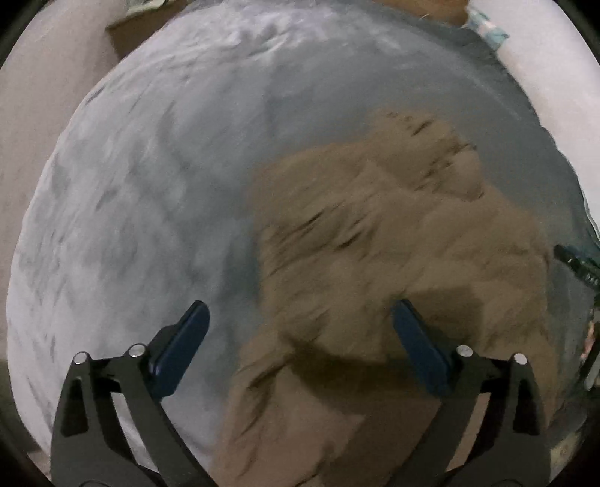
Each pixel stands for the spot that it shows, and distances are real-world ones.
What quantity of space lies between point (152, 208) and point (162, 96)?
0.776 ft

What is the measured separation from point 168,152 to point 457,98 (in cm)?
62.6

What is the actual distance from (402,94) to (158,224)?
0.465m

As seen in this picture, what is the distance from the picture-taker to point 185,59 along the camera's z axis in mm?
346

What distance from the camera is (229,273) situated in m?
0.212

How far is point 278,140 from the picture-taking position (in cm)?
27.6

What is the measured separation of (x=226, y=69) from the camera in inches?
13.11

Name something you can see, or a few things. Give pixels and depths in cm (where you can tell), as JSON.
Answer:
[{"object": "brown puffer jacket", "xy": [394, 239]}, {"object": "grey bedspread", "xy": [149, 187], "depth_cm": 23.5}]

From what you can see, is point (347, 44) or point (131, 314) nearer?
point (131, 314)

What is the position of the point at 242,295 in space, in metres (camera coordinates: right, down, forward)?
(-0.053, 0.052, 0.206)

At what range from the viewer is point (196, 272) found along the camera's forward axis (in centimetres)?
20.8

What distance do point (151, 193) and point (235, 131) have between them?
13.5cm

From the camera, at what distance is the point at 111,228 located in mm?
211

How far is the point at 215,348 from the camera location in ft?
0.608

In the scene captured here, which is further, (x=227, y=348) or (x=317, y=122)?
(x=317, y=122)

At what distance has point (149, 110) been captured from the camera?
28.1 cm

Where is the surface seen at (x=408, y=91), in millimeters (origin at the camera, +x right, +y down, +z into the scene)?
(221, -303, 364)

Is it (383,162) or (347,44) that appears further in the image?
(347,44)
